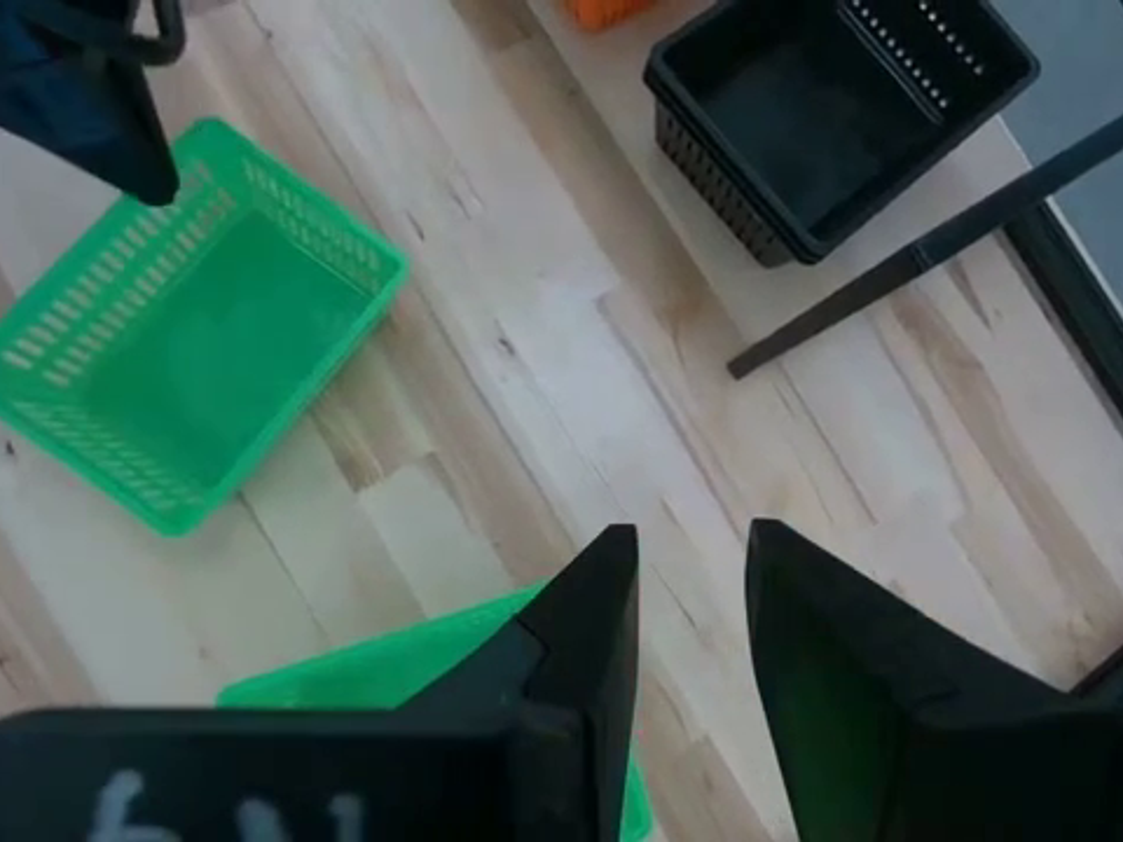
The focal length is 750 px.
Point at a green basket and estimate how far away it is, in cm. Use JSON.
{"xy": [176, 340], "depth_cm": 36.4}
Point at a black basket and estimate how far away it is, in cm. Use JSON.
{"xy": [822, 92], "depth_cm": 39.5}
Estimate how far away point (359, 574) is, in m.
0.365
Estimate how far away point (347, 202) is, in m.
0.391
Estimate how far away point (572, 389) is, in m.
0.399
